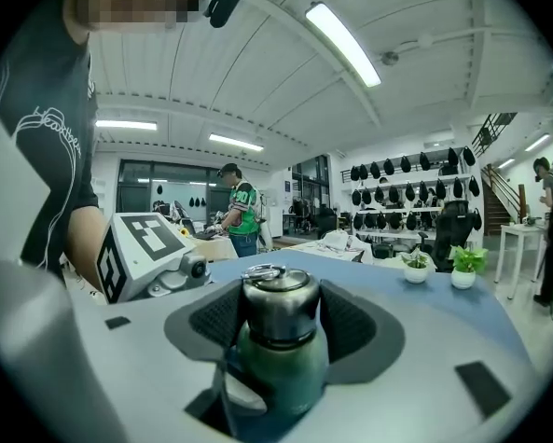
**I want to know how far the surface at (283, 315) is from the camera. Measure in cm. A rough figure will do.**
~7 cm

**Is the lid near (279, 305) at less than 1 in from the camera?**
no

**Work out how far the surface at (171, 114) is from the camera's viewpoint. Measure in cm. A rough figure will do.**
~183 cm

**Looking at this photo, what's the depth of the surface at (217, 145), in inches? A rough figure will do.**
~131 in

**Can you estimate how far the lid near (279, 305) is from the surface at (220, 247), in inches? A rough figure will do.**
~54 in

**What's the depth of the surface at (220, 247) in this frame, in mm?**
~1314 mm

